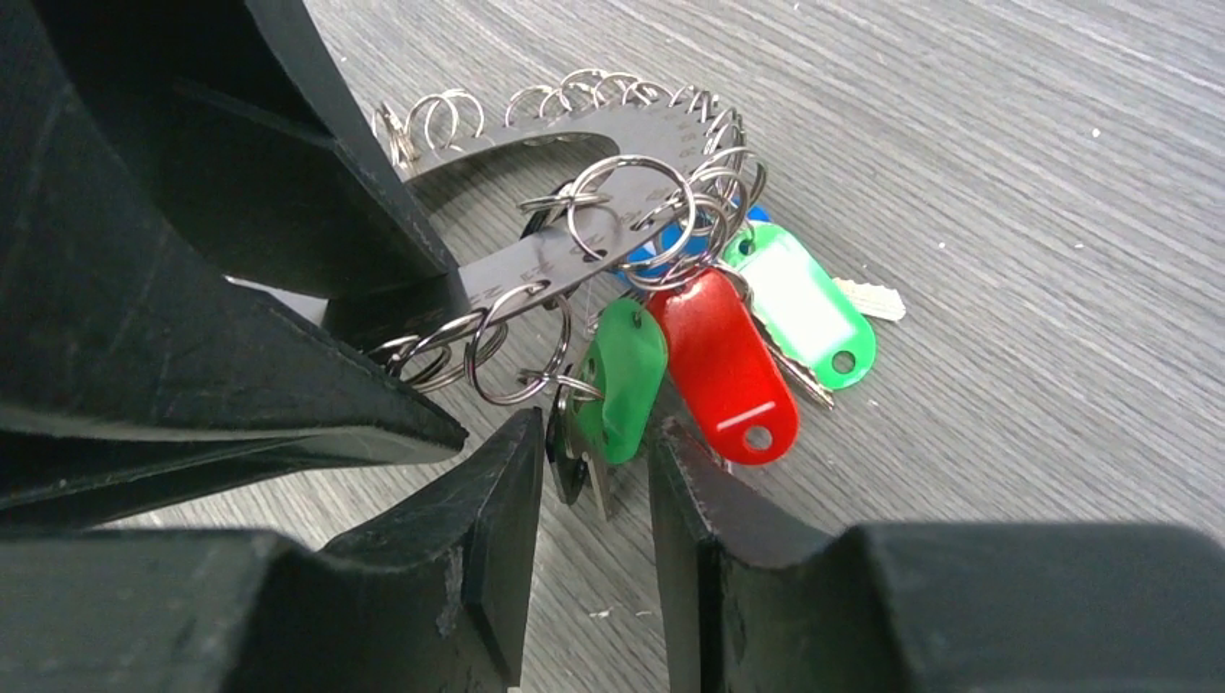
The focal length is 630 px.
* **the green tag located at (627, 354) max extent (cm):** 3.3
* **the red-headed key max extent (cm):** 4.3
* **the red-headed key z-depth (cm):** 13.5
